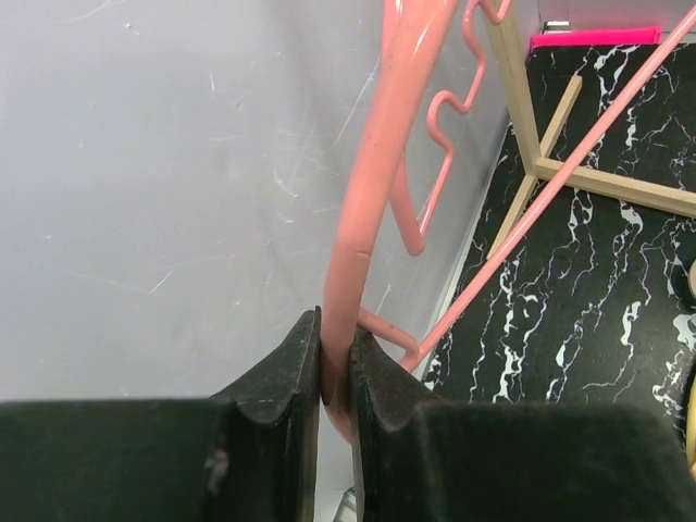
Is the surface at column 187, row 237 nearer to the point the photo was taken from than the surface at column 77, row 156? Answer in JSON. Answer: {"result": false}
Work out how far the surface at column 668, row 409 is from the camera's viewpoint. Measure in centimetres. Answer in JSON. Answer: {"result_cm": 45.3}
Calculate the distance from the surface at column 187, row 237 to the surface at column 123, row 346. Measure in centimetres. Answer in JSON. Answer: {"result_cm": 7.3}
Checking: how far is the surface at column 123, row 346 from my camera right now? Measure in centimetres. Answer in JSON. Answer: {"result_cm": 24.5}
